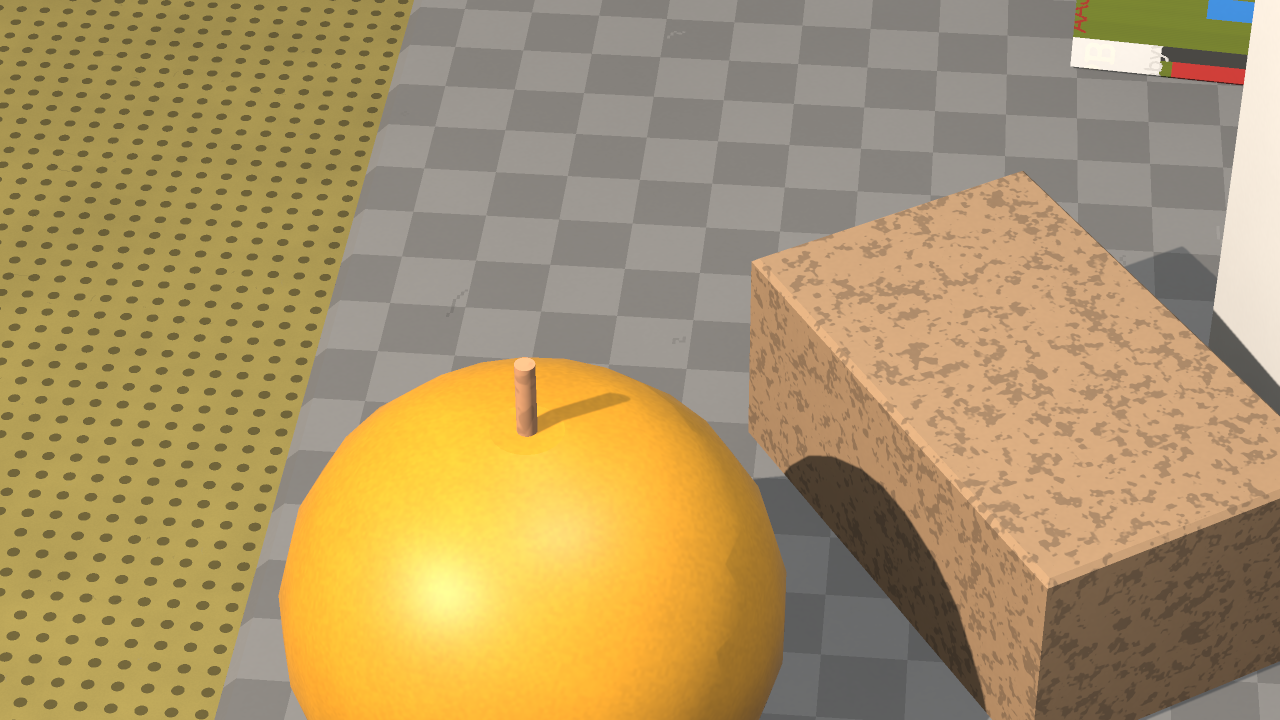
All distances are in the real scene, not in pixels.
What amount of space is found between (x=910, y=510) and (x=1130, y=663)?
0.035 m

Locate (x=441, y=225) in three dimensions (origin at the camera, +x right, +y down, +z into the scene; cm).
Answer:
(-3.1, -2.1, 51.0)

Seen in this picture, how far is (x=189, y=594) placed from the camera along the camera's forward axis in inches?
55.84

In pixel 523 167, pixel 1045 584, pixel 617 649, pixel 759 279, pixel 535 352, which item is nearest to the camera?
pixel 617 649

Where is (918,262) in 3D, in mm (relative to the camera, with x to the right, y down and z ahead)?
(39, -14, 448)

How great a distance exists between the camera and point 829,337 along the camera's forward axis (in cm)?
43.6

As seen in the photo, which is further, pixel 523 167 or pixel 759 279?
pixel 523 167

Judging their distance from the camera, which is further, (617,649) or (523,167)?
(523,167)

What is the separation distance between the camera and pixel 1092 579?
402mm

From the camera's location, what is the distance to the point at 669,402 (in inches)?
15.60

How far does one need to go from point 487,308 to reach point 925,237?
3.00 inches

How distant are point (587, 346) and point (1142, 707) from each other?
0.108 metres

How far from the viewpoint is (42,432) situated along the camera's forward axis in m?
1.503

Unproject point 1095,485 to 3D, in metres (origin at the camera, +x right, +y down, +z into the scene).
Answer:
(0.058, 0.016, 0.412)

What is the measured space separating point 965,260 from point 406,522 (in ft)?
0.350

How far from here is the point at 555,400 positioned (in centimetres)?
38.8

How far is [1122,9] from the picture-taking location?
1.746 feet

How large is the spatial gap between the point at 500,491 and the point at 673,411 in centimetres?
2.8

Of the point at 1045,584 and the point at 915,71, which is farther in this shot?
the point at 915,71

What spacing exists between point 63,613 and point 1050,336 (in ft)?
3.373

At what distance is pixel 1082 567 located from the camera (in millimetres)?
401

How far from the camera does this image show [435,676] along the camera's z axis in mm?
373

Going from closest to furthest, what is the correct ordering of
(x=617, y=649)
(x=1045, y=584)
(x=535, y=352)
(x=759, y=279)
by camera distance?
(x=617, y=649), (x=1045, y=584), (x=759, y=279), (x=535, y=352)
